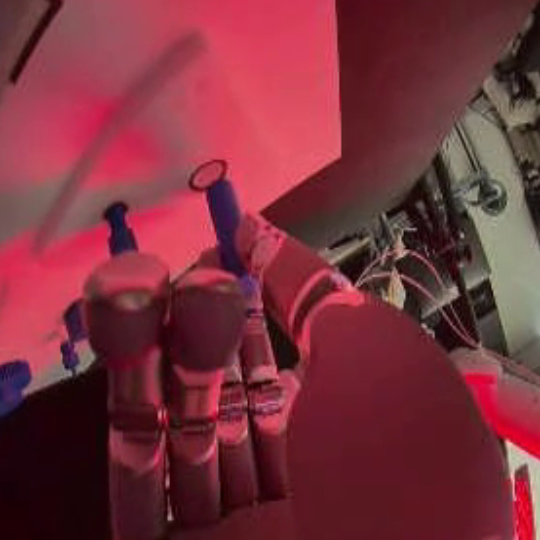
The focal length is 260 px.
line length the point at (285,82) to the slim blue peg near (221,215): 6.2cm
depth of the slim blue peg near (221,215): 13.9cm
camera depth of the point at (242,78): 10.6cm
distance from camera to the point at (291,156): 18.7cm
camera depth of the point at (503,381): 31.1cm
